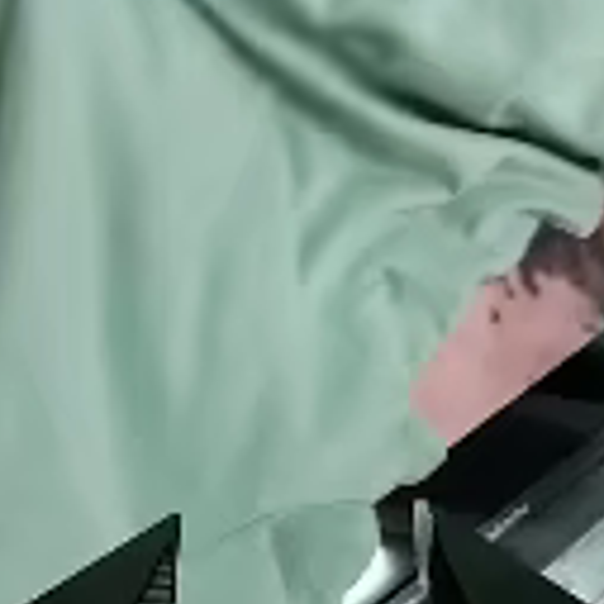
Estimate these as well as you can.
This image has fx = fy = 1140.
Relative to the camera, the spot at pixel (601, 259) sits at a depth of 48.5cm.
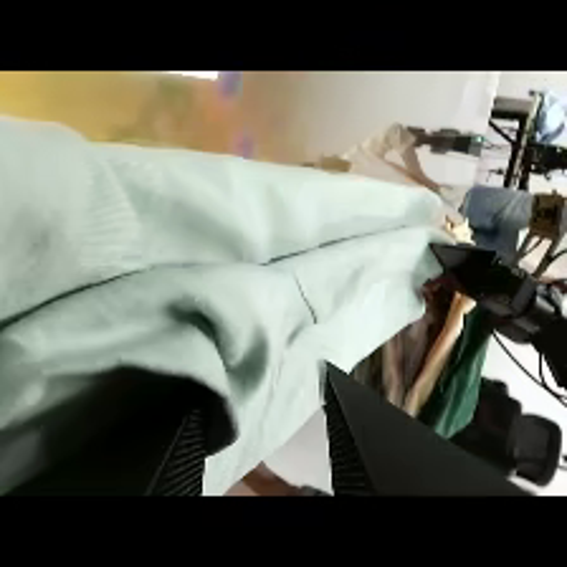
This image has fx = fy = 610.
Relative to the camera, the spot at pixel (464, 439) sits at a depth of 204.8cm.
